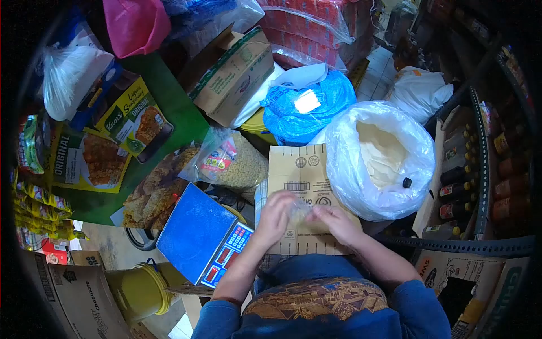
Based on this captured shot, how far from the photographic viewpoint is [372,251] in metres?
0.294

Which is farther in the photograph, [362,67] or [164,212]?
[362,67]

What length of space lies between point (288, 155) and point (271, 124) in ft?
0.392

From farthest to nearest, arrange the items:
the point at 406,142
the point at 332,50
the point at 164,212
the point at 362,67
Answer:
1. the point at 362,67
2. the point at 164,212
3. the point at 332,50
4. the point at 406,142

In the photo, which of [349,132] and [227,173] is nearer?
[349,132]

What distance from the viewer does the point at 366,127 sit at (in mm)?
534

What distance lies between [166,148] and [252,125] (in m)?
0.392

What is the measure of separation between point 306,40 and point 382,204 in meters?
0.612

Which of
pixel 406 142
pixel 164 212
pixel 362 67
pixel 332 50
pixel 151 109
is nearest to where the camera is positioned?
pixel 151 109

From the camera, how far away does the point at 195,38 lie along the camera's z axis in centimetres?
41.4

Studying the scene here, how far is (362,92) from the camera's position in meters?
1.117

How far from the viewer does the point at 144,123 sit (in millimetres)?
316

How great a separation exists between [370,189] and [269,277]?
35.2 centimetres

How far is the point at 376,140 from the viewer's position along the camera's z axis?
53.5cm

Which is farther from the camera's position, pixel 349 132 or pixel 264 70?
pixel 264 70

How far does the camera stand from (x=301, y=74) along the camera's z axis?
20.97 inches

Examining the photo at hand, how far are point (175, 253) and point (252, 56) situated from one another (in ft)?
2.381

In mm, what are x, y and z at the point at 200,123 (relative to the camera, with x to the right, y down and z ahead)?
(-247, -167, 502)

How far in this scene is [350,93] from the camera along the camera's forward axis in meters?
0.558

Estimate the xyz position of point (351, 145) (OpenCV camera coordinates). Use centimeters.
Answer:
(19.2, -7.8, 42.1)

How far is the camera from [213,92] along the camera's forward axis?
45.7 centimetres

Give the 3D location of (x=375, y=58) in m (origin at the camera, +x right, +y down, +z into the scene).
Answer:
(0.996, -1.193, 1.265)

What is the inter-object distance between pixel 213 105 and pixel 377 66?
1598mm
